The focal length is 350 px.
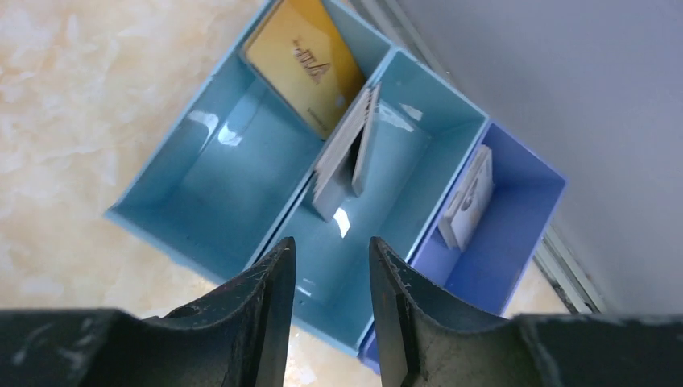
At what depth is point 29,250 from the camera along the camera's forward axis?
22.4 centimetres

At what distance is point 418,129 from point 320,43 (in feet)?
0.35

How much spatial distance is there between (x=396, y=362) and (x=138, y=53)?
26.2 cm

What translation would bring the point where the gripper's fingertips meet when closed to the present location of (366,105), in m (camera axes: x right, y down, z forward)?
(0.017, -0.070, 0.042)

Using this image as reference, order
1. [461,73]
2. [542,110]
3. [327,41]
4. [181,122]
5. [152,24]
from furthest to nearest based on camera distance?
[461,73], [542,110], [152,24], [327,41], [181,122]

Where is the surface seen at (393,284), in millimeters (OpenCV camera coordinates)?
(14, 24, 93)

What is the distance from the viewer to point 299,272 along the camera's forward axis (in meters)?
0.26

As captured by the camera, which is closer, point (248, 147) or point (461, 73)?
point (248, 147)

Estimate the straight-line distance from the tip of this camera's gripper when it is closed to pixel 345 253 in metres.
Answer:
0.12

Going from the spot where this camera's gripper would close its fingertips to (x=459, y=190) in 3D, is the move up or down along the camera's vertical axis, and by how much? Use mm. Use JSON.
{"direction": "up", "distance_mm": 24}

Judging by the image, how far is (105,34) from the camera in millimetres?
235

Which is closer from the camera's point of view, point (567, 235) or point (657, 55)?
point (657, 55)

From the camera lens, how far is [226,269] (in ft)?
0.66

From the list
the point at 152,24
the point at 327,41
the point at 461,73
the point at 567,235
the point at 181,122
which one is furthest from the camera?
the point at 567,235

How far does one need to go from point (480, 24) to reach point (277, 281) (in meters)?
0.27

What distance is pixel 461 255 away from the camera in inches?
11.16

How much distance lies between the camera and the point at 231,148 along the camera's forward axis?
25.1 cm

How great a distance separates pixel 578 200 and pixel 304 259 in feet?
0.84

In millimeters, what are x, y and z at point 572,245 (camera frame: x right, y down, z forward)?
(245, 53, 367)

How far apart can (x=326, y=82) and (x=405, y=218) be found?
0.10m

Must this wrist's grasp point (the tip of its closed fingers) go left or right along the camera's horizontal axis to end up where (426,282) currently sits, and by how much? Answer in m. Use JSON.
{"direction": "right", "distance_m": 0.027}

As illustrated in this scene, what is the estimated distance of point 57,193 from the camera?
0.23m

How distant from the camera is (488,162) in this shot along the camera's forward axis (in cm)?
23.0

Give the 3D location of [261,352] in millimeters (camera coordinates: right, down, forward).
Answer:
(-18, 34, 75)

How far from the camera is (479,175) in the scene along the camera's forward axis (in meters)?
0.22

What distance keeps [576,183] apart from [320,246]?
23.3 cm
